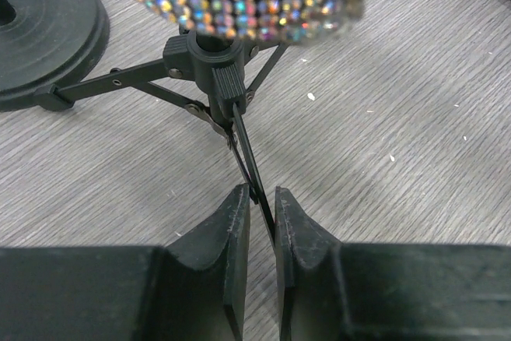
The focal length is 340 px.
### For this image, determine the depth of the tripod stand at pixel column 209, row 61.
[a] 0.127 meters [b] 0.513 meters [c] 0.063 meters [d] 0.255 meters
[a] 0.127 meters

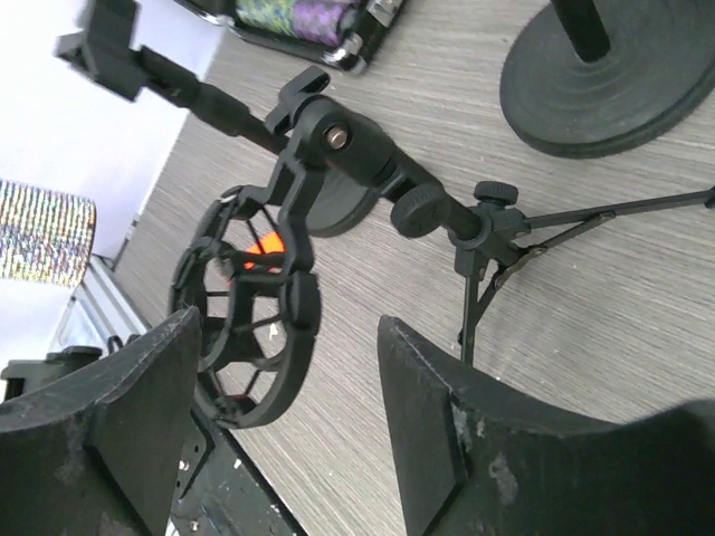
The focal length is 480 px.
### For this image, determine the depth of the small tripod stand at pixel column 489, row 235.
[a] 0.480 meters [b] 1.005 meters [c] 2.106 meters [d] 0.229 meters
[d] 0.229 meters

